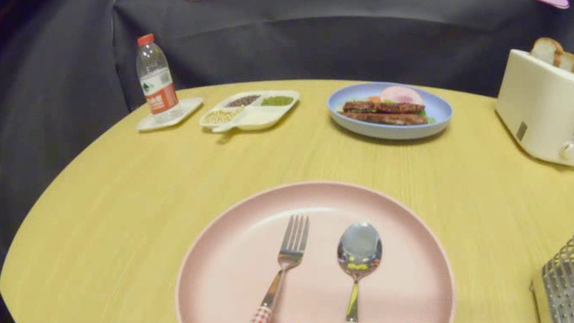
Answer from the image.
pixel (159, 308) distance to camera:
18 centimetres.
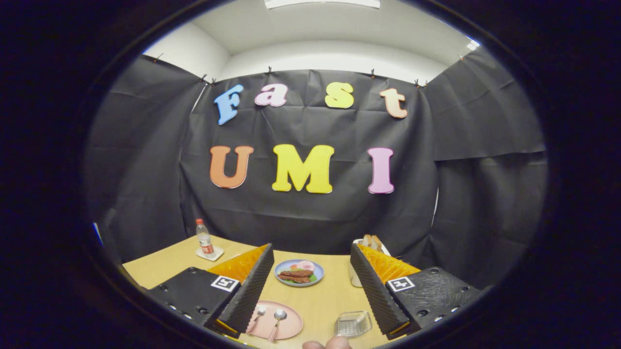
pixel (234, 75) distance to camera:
98 centimetres.
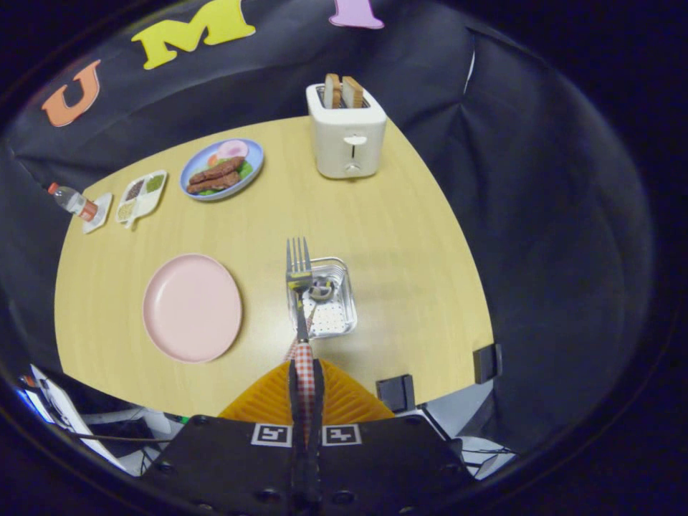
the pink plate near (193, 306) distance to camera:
31 centimetres.
